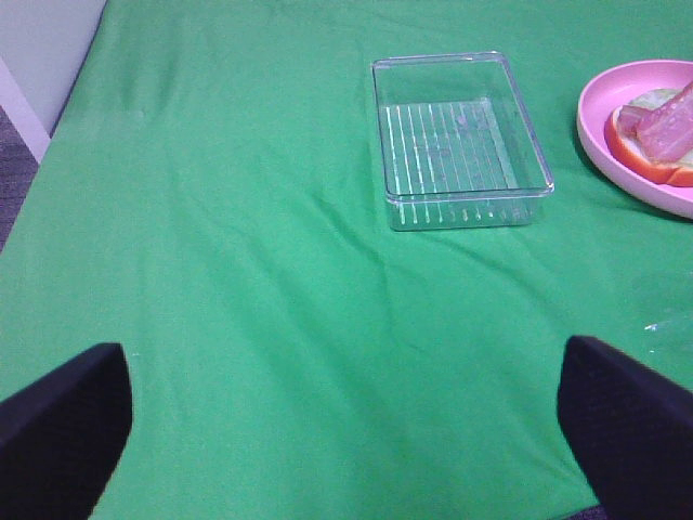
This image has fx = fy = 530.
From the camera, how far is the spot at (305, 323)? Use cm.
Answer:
40.1
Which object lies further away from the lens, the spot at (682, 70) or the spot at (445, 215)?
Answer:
spot at (682, 70)
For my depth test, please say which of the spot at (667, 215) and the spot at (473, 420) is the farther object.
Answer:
spot at (667, 215)
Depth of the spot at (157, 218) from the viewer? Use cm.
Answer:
47.2
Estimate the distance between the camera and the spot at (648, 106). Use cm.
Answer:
51.0
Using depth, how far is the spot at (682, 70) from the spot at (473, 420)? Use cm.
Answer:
43.3
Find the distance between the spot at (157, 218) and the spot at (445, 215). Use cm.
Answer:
25.0
